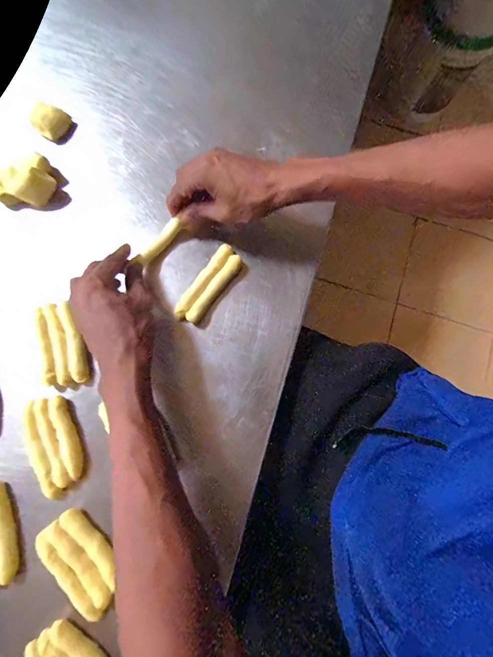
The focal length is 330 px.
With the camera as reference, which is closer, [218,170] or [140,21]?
[218,170]

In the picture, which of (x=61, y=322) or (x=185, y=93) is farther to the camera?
(x=185, y=93)

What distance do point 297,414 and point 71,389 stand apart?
11.31 inches

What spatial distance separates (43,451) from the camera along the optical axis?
0.36 meters

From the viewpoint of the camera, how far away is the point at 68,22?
0.50 m

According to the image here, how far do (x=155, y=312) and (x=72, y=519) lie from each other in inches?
9.61

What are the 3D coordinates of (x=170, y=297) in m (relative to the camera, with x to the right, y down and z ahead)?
(-0.097, -0.039, 0.414)

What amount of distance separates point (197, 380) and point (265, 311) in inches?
4.78

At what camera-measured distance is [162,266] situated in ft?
1.38

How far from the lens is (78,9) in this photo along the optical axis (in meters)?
0.51

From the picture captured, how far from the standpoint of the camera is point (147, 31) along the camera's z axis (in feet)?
1.66

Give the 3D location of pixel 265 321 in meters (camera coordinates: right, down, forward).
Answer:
(0.024, -0.009, 0.413)

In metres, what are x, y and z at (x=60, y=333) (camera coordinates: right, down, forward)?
(-0.223, 0.006, 0.390)

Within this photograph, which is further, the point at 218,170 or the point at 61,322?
the point at 61,322

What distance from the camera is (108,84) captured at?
0.48 meters

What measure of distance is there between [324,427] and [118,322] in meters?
0.29

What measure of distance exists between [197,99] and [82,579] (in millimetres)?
622

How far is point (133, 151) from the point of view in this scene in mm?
456

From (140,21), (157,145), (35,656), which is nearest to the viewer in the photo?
(35,656)

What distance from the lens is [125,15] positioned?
1.703ft

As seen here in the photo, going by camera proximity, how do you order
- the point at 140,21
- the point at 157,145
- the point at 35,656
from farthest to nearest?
the point at 140,21, the point at 157,145, the point at 35,656

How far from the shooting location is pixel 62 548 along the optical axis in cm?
34.3

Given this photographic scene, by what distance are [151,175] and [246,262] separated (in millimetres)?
188
